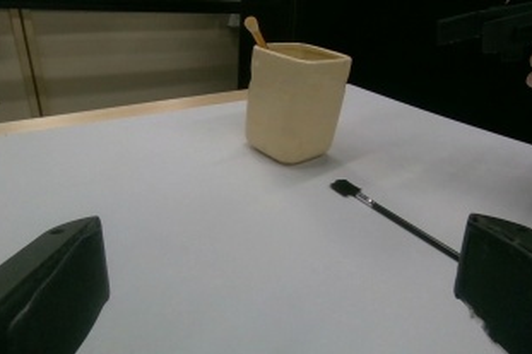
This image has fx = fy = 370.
What would you say the width of the cup is? No need to be exact.
Probably around 10 cm.
What depth does the camera see the cup at? No need to be exact.
36 cm from the camera.
